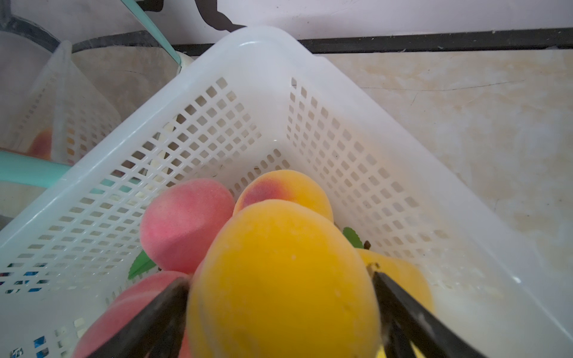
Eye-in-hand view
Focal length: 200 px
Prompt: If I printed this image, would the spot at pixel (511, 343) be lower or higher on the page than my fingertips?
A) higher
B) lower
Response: B

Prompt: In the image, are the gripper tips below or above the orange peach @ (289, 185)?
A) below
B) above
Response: A

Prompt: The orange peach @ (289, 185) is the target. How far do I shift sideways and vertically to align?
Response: 0.6 centimeters to the right / 1.2 centimeters up

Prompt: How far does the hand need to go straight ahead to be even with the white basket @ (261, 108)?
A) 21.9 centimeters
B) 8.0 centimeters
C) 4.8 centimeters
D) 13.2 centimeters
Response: D

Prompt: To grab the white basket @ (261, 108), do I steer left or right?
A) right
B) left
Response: B

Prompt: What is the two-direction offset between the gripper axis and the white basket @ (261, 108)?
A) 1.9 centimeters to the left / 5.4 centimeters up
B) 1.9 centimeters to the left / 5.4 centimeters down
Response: A

